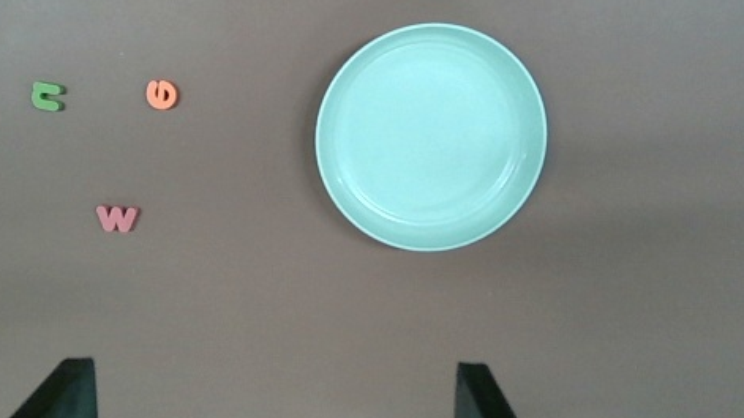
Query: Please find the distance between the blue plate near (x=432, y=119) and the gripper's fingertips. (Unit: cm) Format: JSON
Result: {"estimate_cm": 40.0}
